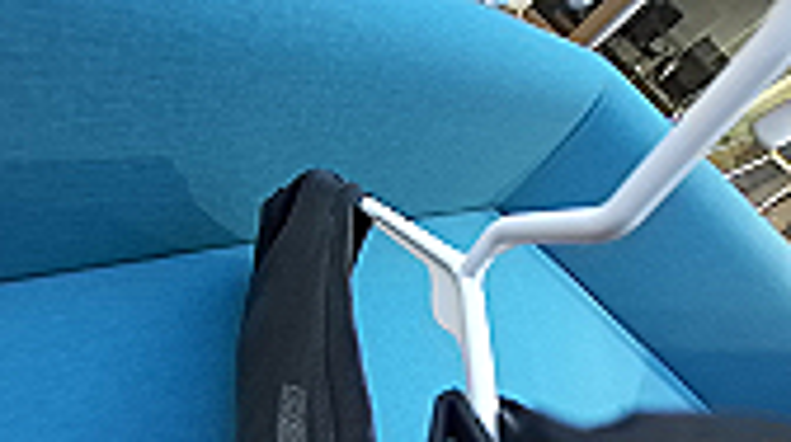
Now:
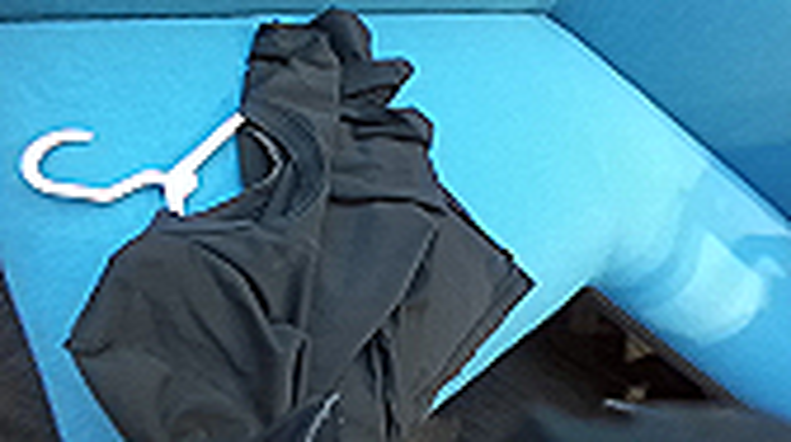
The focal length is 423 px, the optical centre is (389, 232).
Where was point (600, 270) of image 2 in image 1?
out of view
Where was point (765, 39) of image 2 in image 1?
[692, 264]
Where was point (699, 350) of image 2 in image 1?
out of view
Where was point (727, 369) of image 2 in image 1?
out of view
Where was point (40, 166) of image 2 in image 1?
out of view
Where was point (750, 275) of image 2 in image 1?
out of view
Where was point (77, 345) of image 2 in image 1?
out of view
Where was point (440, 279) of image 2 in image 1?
out of view
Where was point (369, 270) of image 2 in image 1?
out of view
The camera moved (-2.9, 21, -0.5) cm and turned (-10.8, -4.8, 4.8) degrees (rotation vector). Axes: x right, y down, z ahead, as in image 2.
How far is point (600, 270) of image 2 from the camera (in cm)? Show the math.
Match in image 1: out of view, so can't triangulate
Depth ≈ 63.9 cm
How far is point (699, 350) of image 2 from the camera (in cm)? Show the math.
Match in image 1: out of view, so can't triangulate
Depth ≈ 68.7 cm
